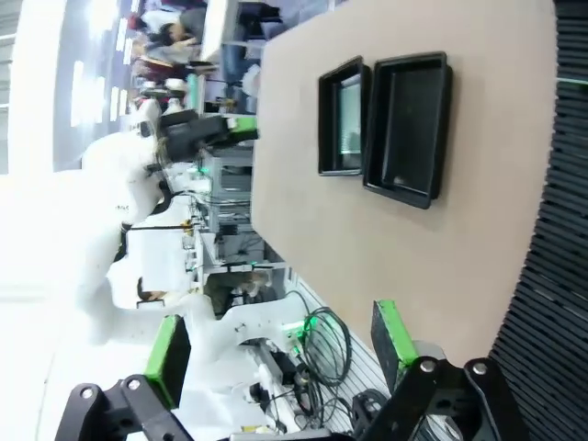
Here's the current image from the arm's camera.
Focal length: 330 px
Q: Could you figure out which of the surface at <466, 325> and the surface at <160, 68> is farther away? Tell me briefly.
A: The surface at <160, 68> is the farther one.
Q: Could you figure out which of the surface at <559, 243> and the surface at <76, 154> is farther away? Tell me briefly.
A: The surface at <76, 154> is the farther one.
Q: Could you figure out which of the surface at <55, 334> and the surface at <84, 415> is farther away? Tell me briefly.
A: The surface at <55, 334> is the farther one.
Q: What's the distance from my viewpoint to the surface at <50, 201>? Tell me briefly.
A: Maybe 3.13 m.
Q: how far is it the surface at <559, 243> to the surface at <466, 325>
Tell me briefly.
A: It's about 0.16 m.
